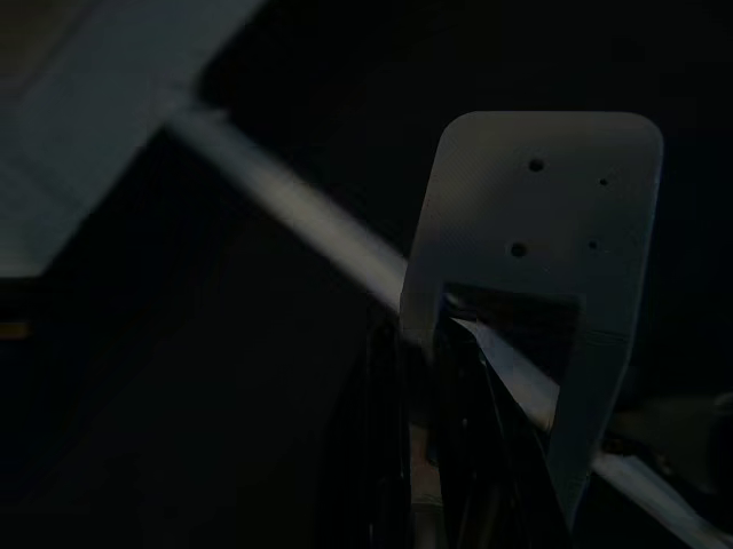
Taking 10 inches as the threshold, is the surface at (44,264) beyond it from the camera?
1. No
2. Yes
2.

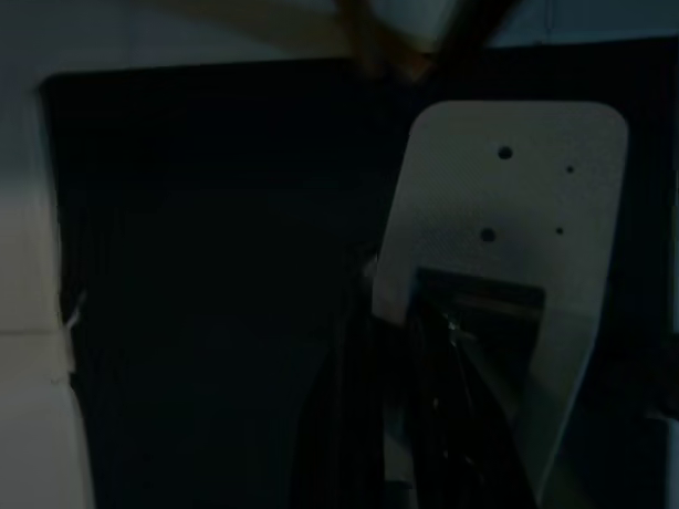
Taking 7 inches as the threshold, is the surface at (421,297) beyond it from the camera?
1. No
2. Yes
1.

